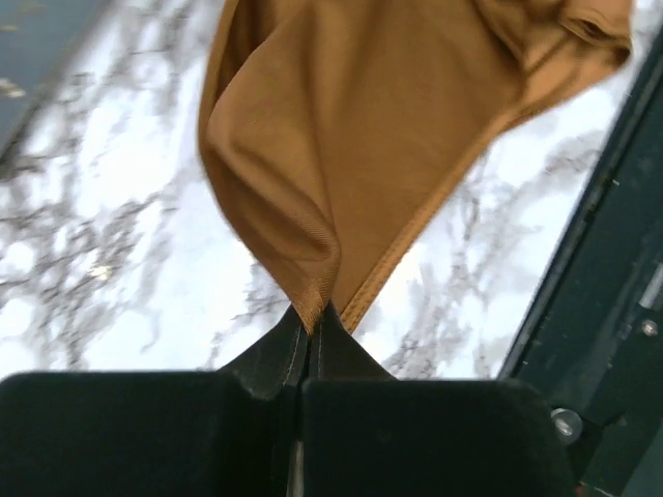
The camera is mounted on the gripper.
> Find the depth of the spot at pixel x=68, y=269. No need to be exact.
287mm
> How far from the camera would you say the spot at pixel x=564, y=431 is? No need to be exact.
311mm
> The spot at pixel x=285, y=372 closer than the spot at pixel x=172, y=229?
Yes
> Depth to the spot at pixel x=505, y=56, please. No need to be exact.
258mm
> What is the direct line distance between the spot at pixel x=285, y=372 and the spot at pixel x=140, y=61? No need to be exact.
272mm
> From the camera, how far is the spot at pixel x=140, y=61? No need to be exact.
269mm
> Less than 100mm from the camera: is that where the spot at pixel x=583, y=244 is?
No
